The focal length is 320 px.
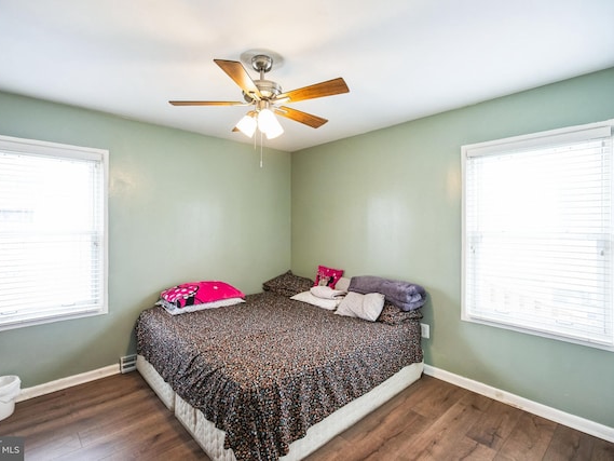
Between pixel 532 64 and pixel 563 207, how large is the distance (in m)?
1.02

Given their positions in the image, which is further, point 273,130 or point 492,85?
point 492,85

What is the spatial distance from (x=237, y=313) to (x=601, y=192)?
119 inches

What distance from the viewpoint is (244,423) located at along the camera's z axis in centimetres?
166

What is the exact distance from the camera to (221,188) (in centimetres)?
378

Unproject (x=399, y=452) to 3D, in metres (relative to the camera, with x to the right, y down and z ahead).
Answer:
(0.59, 1.42, 2.06)

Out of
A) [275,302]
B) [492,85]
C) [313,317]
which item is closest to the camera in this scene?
[492,85]

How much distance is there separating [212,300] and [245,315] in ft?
1.53

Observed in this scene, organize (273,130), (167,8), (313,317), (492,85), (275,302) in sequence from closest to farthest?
(167,8), (273,130), (492,85), (313,317), (275,302)

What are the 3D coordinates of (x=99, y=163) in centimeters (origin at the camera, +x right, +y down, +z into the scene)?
(-193, -62, 288)

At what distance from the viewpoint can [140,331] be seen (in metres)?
2.94

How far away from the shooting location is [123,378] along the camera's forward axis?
9.53ft

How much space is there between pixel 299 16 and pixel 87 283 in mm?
2804

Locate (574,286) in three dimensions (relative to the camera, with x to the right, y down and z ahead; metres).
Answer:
(1.89, 0.40, 2.34)

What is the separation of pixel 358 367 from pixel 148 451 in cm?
147

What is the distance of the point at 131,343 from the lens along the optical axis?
308cm

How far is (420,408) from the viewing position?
256 cm

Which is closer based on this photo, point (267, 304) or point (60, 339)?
point (60, 339)

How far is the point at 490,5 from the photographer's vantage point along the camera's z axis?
156cm

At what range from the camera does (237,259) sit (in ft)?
13.0

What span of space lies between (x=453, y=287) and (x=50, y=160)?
12.2 feet

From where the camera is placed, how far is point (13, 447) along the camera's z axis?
1925 millimetres

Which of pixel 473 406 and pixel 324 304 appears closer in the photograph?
pixel 473 406
